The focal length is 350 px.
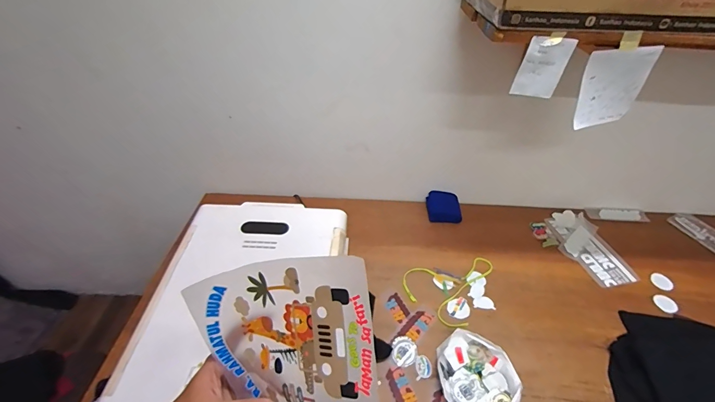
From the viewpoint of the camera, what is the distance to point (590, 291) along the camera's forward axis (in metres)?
0.989

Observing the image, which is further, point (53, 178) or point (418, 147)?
point (53, 178)

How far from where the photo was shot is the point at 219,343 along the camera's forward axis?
0.372 m

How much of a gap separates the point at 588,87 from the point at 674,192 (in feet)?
2.942

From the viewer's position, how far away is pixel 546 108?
102.5 cm

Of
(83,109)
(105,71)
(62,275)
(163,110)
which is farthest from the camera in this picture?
(62,275)

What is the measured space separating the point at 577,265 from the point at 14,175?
76.17 inches

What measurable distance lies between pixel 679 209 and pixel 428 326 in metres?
1.074

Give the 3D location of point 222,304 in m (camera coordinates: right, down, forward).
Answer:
(-0.139, 0.107, 0.359)

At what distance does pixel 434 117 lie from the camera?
3.689ft

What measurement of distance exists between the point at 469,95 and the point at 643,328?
2.526ft

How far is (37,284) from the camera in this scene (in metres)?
1.712

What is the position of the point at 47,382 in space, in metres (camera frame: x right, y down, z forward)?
(-0.892, 0.522, 1.001)

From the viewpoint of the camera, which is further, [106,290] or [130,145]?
[106,290]

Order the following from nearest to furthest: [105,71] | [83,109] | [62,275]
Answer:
[105,71]
[83,109]
[62,275]

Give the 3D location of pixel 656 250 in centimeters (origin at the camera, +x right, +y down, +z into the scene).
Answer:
(96.2, 15.8, 111.9)

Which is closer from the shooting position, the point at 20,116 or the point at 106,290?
the point at 20,116

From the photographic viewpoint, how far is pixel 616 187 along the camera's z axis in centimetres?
119.7

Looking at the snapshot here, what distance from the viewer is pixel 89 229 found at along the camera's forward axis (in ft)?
5.092

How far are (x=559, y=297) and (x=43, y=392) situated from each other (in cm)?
147.1

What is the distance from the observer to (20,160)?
3.985 ft

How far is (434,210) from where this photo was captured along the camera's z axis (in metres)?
1.185

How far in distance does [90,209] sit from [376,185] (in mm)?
1223
